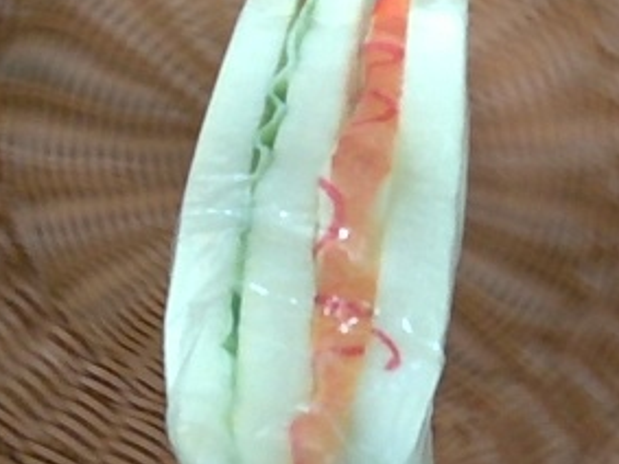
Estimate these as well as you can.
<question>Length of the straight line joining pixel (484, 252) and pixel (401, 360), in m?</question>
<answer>It comes to 0.166m.</answer>
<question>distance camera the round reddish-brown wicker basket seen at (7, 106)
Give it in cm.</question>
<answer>Roughly 29.9cm from the viewpoint.</answer>
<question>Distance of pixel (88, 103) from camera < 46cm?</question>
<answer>Yes</answer>
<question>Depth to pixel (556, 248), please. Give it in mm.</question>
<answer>It's about 290mm away.</answer>
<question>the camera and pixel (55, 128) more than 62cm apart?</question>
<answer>No</answer>
